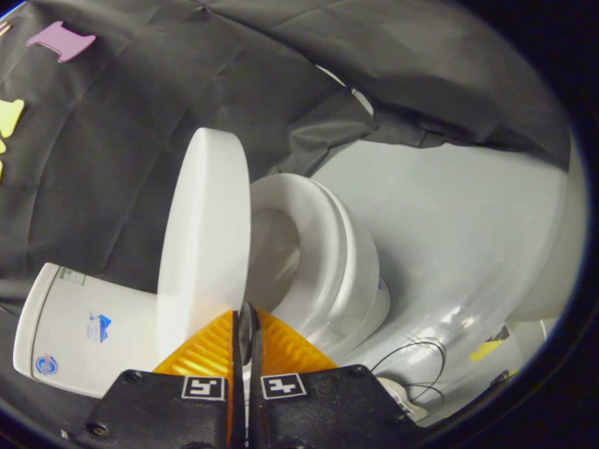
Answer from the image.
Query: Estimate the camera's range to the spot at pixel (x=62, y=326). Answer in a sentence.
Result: Relative to the camera, the spot at pixel (x=62, y=326) sits at a depth of 0.212 meters.
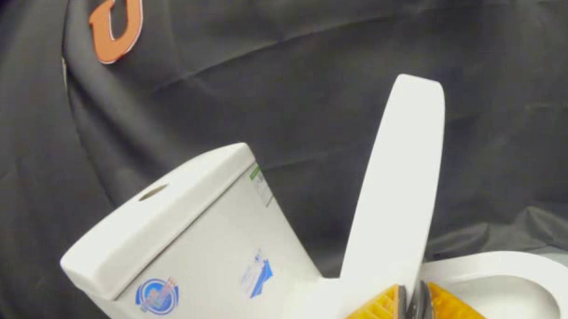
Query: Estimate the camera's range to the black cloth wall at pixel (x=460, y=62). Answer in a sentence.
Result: Relative to the camera, the black cloth wall at pixel (x=460, y=62) sits at a depth of 0.718 meters.
